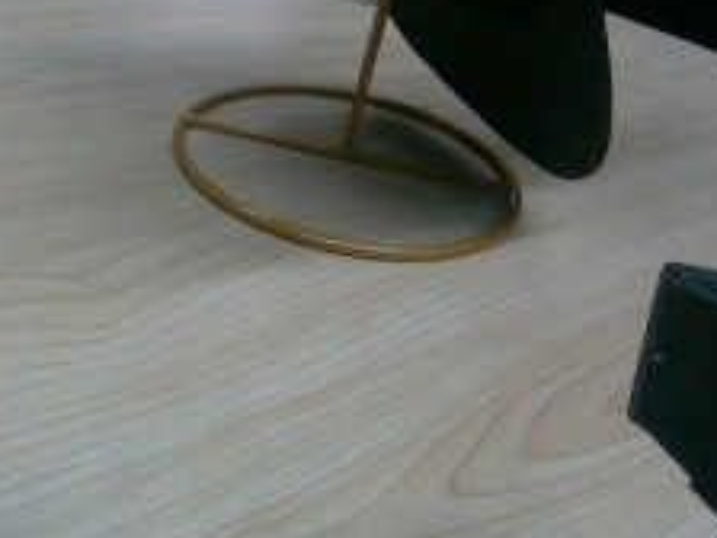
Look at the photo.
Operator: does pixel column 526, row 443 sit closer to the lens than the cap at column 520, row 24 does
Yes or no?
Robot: yes
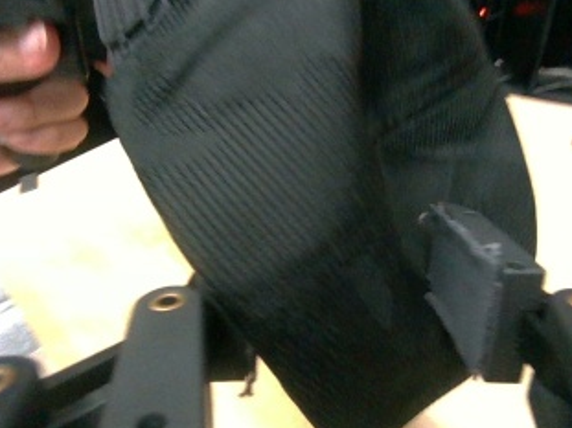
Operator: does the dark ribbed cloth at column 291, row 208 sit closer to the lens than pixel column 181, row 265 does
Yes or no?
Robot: yes
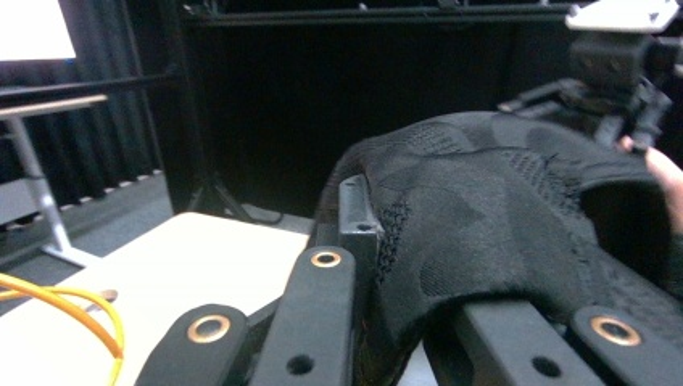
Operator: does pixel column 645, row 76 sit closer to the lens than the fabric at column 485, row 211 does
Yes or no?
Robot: no
